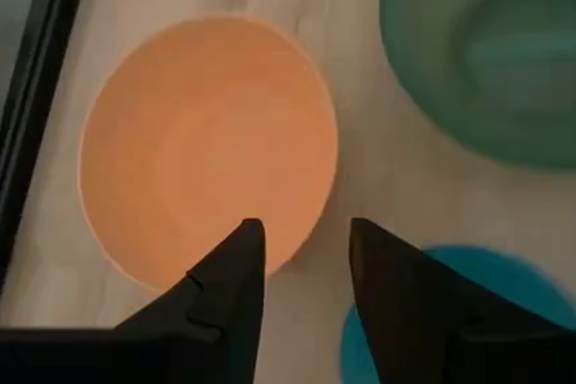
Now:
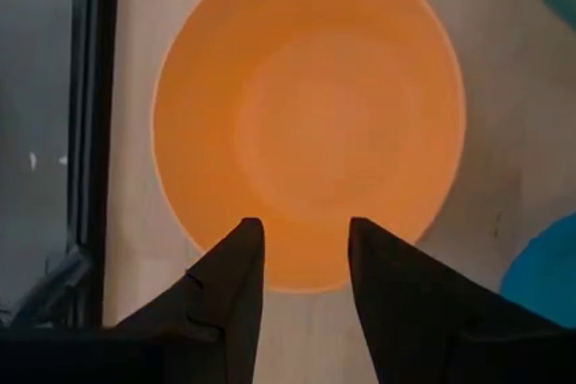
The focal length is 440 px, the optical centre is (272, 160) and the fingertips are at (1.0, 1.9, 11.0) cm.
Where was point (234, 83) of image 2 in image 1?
[164, 117]
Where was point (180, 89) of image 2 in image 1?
[113, 114]
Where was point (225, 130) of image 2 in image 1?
[149, 157]
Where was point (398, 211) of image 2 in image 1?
[275, 241]
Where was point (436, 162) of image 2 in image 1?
[310, 207]
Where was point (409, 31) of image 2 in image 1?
[309, 101]
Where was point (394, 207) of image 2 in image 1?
[274, 237]
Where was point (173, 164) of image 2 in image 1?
[96, 177]
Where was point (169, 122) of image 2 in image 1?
[99, 140]
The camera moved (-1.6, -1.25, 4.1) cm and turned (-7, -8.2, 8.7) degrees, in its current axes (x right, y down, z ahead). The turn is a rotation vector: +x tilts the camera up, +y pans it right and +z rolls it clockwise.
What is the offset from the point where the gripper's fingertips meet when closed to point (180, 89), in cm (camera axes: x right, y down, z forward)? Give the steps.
Match in image 1: (113, 114)
Lens distortion: small, but there's too little parallax to triangulate reliably
Depth ≈ 26.0 cm
Right of the camera = (x − centre x) × depth ÷ focal length = (180 − 272) × 26.0 ÷ 440 = -5.4 cm
Down from the camera = (y − centre y) × depth ÷ focal length = (89 − 160) × 26.0 ÷ 440 = -4.2 cm
From the fingertips = (right, down, depth) − fingertips = (-5.4, -4.2, 26.0) − (1.0, 1.9, 11.0) = (-6.4, -6.1, 15.0) cm
If I closed now, would that point be between the fingertips? no
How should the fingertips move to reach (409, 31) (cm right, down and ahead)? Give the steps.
Match in image 1: (309, 101)
Lens distortion: small
Corrected for the turn = (309, 101) rotated by (7, 8.2, -8.7) degrees = (361, 33)
Shift in x = 361 − 409 = -48 px
Pixels from centre = 361 − 272 = 89 px
Depth = (focal length × move right − pixels from centre × move ahead) ÷ shift = (440 × (-1.6) − 89 × 4.1) ÷ (-48) = (-704 − 364.9) ÷ (-48) = -1068.9 ÷ (-48) = 22.3 cm
Right of the camera = (x − centre x) × depth ÷ focal length = (409 − 272) × 22.3 ÷ 440 = 6.9 cm
Down from the camera = (y − centre y) × depth ÷ focal length = (31 − 160) × 22.3 ÷ 440 = -6.5 cm
From the fingertips = (right, down, depth) − fingertips = (6.9, -6.5, 22.3) − (1.0, 1.9, 11.0) = (5.9, -8.4, 11.3) cm
If I closed now, would that point be between the fingertips? no
